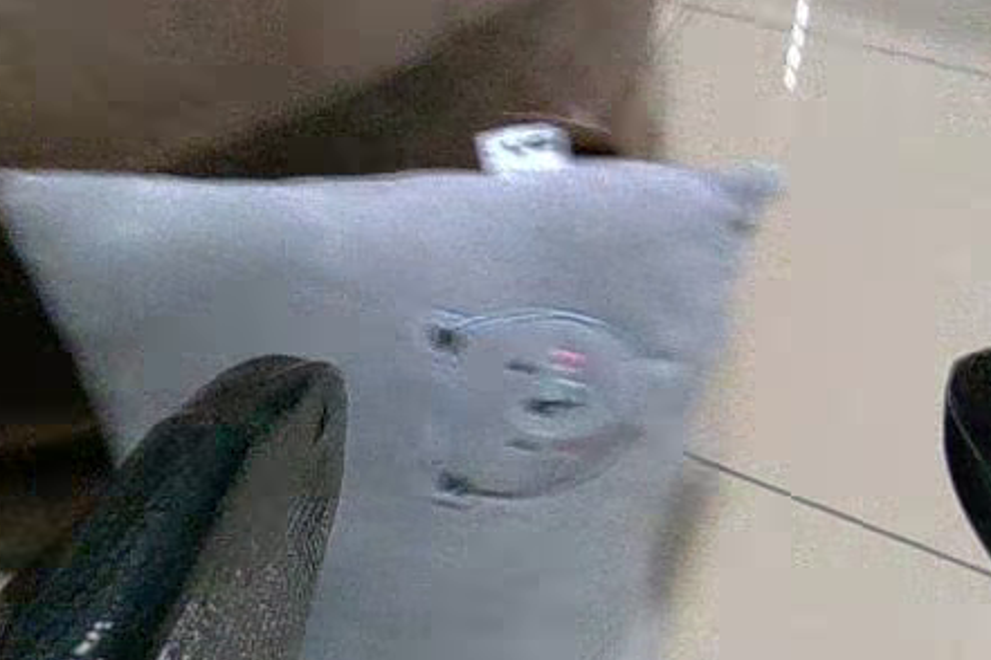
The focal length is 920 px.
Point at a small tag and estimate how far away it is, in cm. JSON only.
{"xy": [533, 147], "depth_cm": 36.0}
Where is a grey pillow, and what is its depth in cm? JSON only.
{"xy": [522, 326], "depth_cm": 33.5}
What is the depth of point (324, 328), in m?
0.33
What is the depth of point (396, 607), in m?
0.36
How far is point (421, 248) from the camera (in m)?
0.34
